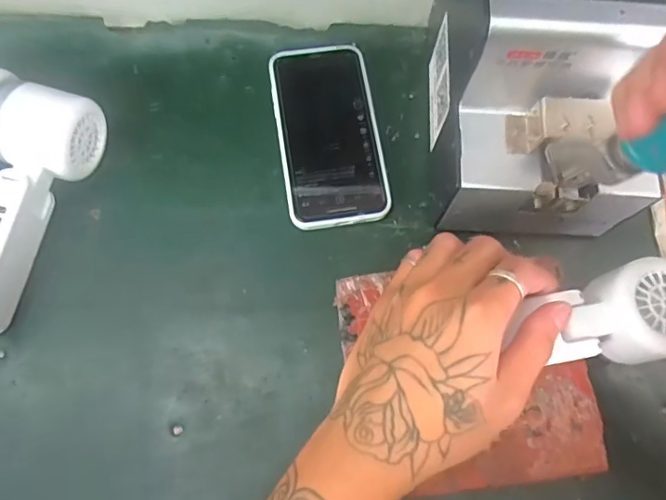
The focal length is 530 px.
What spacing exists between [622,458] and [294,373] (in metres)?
0.220

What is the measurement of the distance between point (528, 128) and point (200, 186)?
0.745 feet

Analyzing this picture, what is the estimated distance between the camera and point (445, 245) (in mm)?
301

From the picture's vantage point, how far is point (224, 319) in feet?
1.180

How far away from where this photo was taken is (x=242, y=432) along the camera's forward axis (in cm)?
34.3

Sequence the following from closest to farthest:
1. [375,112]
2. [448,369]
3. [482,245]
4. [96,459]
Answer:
[448,369]
[482,245]
[96,459]
[375,112]

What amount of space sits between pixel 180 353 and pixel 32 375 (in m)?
0.096

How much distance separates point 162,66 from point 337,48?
0.454ft

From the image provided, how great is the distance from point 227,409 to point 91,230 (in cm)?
15.8

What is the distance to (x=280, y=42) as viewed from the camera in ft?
1.386

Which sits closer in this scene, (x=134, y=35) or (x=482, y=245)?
(x=482, y=245)

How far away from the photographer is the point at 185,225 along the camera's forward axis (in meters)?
0.377

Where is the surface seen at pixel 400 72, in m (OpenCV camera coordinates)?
(0.054, -0.142, 0.424)

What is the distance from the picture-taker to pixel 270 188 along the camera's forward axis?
388 mm

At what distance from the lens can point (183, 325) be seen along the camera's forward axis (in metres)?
0.357

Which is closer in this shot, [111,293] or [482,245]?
[482,245]

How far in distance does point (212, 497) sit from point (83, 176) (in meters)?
0.231

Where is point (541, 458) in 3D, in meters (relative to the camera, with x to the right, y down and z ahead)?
(0.119, 0.119, 0.300)

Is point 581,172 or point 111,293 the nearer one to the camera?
point 581,172

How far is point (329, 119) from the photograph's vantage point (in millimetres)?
402

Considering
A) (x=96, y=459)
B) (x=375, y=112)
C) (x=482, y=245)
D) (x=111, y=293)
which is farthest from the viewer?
(x=375, y=112)

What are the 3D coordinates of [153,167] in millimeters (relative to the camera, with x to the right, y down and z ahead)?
(-130, -60, 391)

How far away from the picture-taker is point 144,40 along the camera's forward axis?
42.5 centimetres
